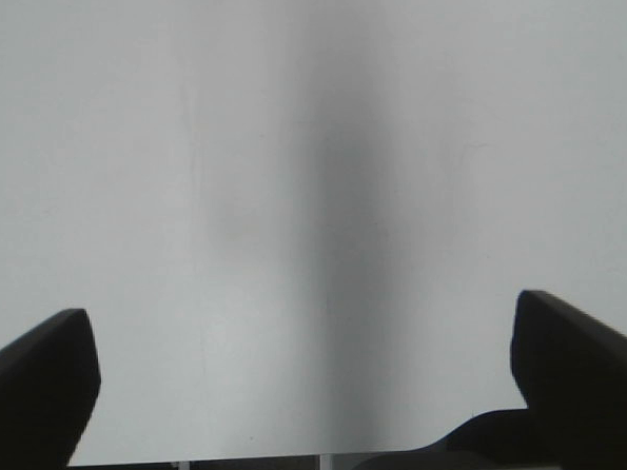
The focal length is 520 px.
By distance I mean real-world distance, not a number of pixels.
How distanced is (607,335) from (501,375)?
0.914 feet

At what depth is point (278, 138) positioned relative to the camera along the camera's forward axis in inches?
13.14

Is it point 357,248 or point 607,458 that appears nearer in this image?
point 607,458

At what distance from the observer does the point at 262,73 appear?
0.33 metres

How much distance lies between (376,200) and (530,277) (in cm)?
11.5

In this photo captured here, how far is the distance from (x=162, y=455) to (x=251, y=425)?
0.197 feet

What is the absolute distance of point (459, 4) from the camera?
33.1 cm

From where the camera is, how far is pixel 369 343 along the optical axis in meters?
0.35

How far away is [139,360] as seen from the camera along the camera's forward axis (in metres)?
0.34

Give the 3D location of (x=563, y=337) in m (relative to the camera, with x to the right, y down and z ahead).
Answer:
(0.048, 0.020, 0.103)

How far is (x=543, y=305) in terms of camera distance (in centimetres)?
11.1

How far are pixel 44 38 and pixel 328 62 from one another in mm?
178

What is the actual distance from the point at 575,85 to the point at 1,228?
380 millimetres

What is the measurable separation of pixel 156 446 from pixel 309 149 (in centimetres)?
21.7

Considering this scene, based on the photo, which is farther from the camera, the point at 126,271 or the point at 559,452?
the point at 126,271

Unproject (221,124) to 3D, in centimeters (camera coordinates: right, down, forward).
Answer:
(-5.9, -7.1, 33.1)

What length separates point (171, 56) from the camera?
1.067 ft

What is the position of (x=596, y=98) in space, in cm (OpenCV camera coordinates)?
(18.6, -9.0, 34.2)

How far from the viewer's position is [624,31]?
1.111 ft

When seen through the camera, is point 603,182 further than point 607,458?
Yes

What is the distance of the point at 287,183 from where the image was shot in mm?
337
